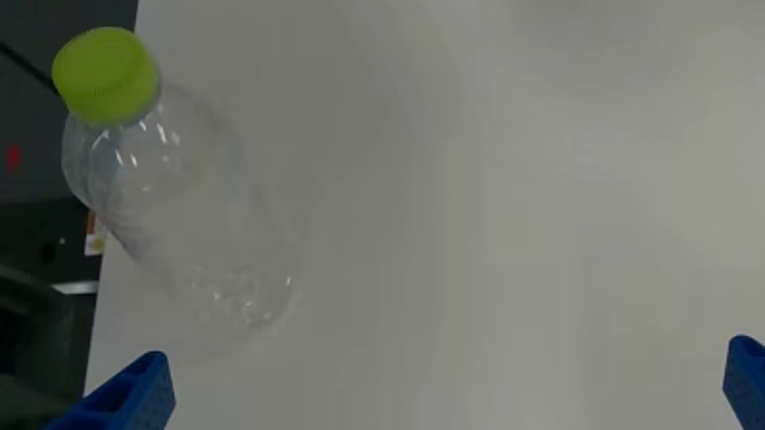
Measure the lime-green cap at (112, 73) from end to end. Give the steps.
Actual span ~ 3.0 cm
Opposite edges: (64, 98), (149, 55)
Apparent span = sqrt((149 - 64)**2 + (98 - 55)**2) = 95 px
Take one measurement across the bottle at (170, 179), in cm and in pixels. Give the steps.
Actual span ~ 6.2 cm
Opposite edges: (115, 235), (229, 121)
Apparent span = sqrt((229 - 115)**2 + (235 - 121)**2) = 161 px
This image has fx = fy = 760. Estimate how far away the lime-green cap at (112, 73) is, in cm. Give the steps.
Depth = focal length * actual span / apparent span = 760 * 3.0 / 95 = 24.0 cm
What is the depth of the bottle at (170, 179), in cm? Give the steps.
Depth = focal length * actual span / apparent span = 760 * 6.2 / 161 = 29.3 cm
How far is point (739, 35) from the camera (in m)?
0.515
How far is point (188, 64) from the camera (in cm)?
50.3
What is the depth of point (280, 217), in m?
0.443
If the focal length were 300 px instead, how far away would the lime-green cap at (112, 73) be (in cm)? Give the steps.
Depth = focal length * actual span / apparent span = 300 * 3.0 / 95 = 9.5 cm
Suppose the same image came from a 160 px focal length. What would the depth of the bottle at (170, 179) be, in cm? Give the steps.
Depth = focal length * actual span / apparent span = 160 * 6.2 / 161 = 6.2 cm
